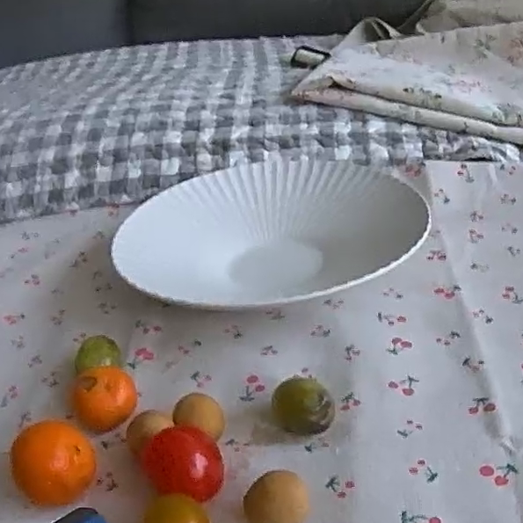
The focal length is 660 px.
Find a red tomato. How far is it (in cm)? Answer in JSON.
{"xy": [179, 459], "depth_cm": 28.2}
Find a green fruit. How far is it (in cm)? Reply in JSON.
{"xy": [301, 403], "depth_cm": 31.5}
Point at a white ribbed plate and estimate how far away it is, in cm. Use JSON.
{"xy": [272, 232], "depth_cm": 48.3}
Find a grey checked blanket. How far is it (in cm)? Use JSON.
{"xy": [115, 126], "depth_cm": 57.3}
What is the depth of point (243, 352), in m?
0.382
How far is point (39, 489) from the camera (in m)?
0.276
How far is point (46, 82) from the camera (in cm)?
80.5
